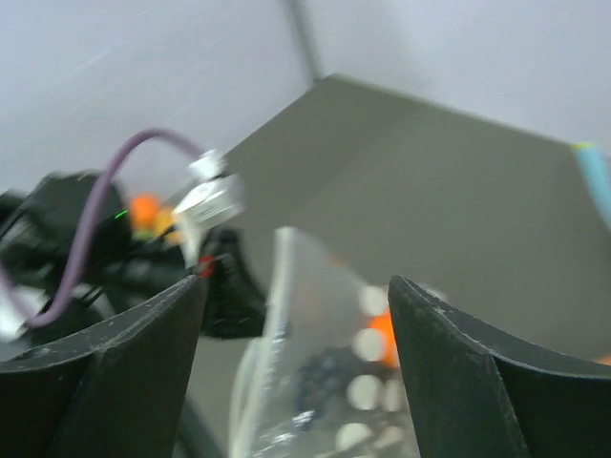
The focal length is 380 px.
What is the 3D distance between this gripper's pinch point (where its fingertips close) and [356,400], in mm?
246

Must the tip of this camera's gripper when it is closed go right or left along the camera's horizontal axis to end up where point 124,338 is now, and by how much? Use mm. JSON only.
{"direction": "left", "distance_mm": 37}

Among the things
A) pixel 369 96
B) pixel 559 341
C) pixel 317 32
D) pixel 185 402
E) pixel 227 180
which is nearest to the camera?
pixel 227 180

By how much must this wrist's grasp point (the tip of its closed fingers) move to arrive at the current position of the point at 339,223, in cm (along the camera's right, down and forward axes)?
(6.2, -3.5, 49.4)

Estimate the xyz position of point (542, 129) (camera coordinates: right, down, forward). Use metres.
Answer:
(0.410, -0.178, 0.639)

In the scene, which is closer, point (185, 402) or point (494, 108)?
point (185, 402)

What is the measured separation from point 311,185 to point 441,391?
64.3 centimetres

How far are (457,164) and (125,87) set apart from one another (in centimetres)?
66.2

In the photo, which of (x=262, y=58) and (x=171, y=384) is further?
(x=262, y=58)

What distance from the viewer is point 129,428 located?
0.275 ft

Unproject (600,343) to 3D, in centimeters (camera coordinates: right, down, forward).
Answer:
(33.7, 12.7, 42.3)

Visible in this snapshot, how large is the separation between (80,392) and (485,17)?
2.352 ft

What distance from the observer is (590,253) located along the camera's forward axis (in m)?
0.49

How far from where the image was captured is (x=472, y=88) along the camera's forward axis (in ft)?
2.27

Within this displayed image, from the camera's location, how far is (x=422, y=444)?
108 millimetres

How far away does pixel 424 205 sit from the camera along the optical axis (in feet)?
2.02

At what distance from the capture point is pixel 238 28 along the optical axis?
83.1 cm

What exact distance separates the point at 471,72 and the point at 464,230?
313 mm

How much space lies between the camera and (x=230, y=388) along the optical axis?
0.52m

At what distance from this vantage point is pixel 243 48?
862mm

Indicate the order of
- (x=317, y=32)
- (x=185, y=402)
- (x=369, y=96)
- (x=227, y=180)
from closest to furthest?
(x=227, y=180) < (x=185, y=402) < (x=369, y=96) < (x=317, y=32)

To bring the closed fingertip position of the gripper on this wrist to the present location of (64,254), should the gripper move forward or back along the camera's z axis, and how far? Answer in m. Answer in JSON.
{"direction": "forward", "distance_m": 0.150}

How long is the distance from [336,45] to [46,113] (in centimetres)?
64.0

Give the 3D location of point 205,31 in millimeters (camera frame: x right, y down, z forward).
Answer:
(-213, -429, 793)

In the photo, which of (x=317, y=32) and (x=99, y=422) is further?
(x=317, y=32)

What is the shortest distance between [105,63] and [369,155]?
0.54 metres

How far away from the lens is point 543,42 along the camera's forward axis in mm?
547
